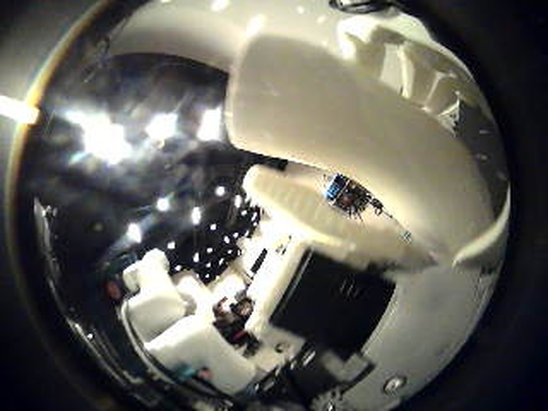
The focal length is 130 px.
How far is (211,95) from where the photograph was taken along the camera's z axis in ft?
7.977

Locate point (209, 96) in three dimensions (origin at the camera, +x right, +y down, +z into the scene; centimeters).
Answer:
(-157.4, -266.8, 243.6)

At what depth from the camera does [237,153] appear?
166.19 inches

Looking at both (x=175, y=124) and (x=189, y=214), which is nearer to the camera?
(x=175, y=124)

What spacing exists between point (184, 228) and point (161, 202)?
161.8 centimetres

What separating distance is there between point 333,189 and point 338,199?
0.473m

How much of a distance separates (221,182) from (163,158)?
215.8 cm

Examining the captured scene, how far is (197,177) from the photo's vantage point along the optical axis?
361.6cm

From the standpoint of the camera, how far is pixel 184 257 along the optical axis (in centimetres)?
490.9

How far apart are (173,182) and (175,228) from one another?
1822mm

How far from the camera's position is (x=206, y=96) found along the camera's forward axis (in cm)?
237.6

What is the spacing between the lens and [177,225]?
153.26 inches

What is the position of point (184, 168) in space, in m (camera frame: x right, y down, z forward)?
(-2.476, -0.970, 3.120)

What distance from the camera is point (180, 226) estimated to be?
4040 millimetres

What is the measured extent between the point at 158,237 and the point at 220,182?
116.48 inches

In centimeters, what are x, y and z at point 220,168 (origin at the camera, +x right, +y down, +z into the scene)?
(-175.7, -115.7, 407.2)

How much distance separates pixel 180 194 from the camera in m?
3.454

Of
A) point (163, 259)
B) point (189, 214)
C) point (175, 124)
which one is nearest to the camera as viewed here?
point (163, 259)

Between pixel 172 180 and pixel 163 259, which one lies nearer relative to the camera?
pixel 163 259

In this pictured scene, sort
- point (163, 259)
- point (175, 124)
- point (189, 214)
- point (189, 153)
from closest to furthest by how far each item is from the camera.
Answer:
point (163, 259) < point (175, 124) < point (189, 153) < point (189, 214)

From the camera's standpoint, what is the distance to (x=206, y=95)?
92.32 inches

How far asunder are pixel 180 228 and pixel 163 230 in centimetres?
65.8
